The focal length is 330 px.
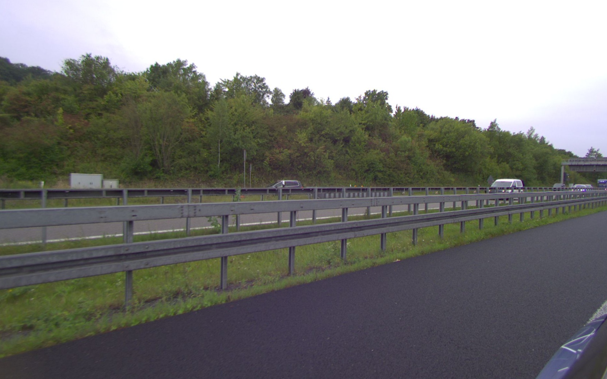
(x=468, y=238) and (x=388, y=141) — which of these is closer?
(x=468, y=238)

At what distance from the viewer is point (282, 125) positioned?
146ft

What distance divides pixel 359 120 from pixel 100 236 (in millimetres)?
47048

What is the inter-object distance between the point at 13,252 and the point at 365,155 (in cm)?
4232

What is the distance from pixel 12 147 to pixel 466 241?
129 feet

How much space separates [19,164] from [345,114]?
37611 millimetres

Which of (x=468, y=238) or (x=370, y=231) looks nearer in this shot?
(x=370, y=231)

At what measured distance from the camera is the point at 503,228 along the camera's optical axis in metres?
10.4

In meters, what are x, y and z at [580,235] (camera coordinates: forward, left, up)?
(9.68, -8.00, -1.28)

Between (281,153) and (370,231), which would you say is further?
(281,153)

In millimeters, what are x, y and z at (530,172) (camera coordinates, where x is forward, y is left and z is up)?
(75518, -51291, 3655)

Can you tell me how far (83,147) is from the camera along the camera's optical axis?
119 feet

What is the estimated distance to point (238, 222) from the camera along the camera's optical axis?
1041 centimetres

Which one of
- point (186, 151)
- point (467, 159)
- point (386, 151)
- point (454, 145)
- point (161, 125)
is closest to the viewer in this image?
point (161, 125)

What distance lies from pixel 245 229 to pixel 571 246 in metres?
7.92

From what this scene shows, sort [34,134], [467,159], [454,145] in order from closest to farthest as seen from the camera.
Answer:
[34,134] < [467,159] < [454,145]

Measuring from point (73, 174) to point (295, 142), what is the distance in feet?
77.0

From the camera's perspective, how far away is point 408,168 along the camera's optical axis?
163 ft

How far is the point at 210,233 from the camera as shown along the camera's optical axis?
8.06m

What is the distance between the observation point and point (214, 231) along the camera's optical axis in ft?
26.6

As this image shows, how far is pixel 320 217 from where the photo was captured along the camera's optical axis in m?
11.4

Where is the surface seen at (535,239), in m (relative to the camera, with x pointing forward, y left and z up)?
(8.93, -6.17, -1.28)

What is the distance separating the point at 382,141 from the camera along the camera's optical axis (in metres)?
50.5
